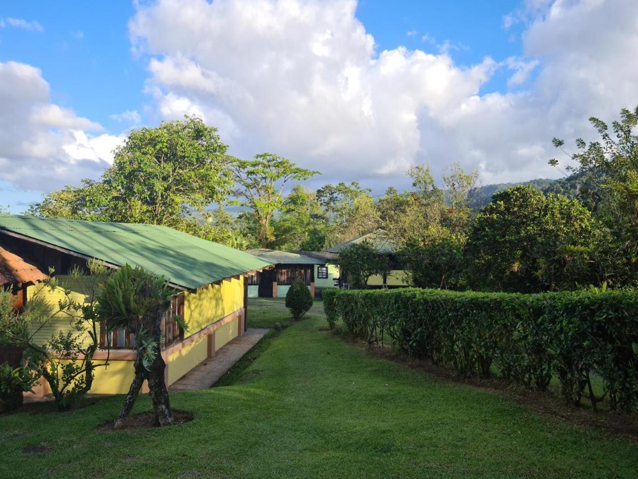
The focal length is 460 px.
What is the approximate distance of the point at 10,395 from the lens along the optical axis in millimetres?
9483

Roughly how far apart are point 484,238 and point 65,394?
14.2m

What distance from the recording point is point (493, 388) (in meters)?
8.56

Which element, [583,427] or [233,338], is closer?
[583,427]

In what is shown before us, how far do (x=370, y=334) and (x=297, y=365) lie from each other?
2.62m

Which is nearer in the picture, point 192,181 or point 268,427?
point 268,427

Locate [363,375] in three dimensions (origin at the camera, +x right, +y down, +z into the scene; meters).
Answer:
(1.07, 3.26, 11.02)

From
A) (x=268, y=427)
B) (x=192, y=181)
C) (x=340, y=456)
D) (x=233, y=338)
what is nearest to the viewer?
(x=340, y=456)

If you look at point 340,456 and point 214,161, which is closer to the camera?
point 340,456

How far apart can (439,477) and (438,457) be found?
0.53 metres

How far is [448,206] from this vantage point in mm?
32685

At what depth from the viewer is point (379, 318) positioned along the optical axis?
44.2 feet

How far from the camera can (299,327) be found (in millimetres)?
20955

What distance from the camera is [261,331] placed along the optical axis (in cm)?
2208

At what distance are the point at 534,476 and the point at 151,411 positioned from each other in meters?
6.51

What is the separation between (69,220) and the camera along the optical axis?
14.4m

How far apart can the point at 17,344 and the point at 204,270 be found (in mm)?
5724

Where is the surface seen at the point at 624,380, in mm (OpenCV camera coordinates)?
(4076, 1881, 6103)

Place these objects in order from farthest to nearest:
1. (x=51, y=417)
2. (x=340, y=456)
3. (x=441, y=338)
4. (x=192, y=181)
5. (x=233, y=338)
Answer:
1. (x=192, y=181)
2. (x=233, y=338)
3. (x=441, y=338)
4. (x=51, y=417)
5. (x=340, y=456)

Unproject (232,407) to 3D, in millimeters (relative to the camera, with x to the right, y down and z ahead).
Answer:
(-1626, 3172, 8678)

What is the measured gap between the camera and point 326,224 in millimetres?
60259

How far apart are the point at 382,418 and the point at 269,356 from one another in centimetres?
835

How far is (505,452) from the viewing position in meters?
5.77
